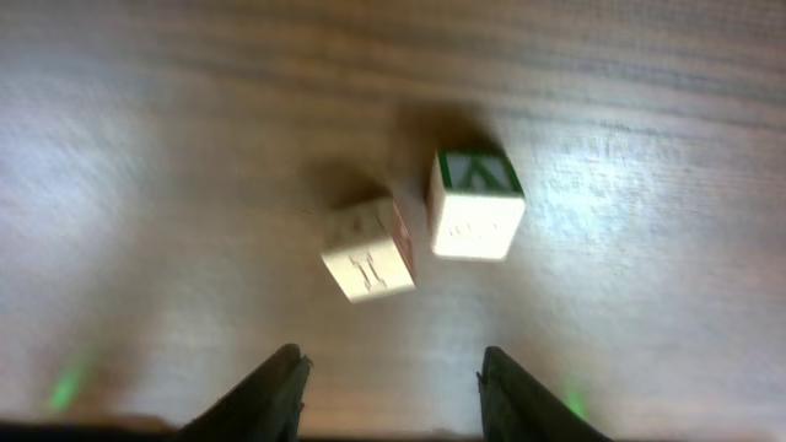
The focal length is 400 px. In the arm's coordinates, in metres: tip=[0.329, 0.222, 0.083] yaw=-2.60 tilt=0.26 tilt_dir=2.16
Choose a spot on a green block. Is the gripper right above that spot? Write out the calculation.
Green block: at (475, 172)
Where the gripper would land: (388, 163)
Offset right in the image ≈ 0.033 m
Offset up in the image ≈ 0.006 m, after correcting for the viewing angle (in raw pixels, the point is below the landing spot)
Image right, in the arm's axes = (cos(yaw), sin(yaw)) = (cos(-2.60), sin(-2.60)) = (-0.857, -0.516)
Image up, in the arm's axes = (-sin(yaw), cos(yaw)) = (0.516, -0.857)
Move = offset right × image right + offset up × image up = 0.033 × (-0.857, -0.516) + 0.006 × (0.516, -0.857) = (-0.025, -0.022) m
Target = tip + move = (0.329, 0.222) + (-0.025, -0.022) = (0.304, 0.200) m
Length of the move = √((-0.025)² + (-0.022)²) = 0.033 m
Lined up (within 0.02 m)? 0.033 ≥ 0.02, so no
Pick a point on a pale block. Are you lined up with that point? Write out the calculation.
Pale block: at (366, 257)
Where the gripper would land: (388, 163)
Offset right in the image ≈ -0.009 m
Offset up in the image ≈ -0.023 m
Image right, in the arm's axes = (cos(yaw), sin(yaw)) = (cos(-2.60), sin(-2.60)) = (-0.857, -0.516)
Image up, in the arm's axes = (-sin(yaw), cos(yaw)) = (0.516, -0.857)
Move = offset right × image right + offset up × image up = -0.009 × (-0.857, -0.516) + (-0.023) × (0.516, -0.857) = (-0.004, 0.024) m
Target = tip + move = (0.329, 0.222) + (-0.004, 0.024) = (0.325, 0.246) m
Length of the move = √((-0.004)² + 0.024²) = 0.024 m
Lined up (within 0.02 m)? 0.024 ≥ 0.02, so no
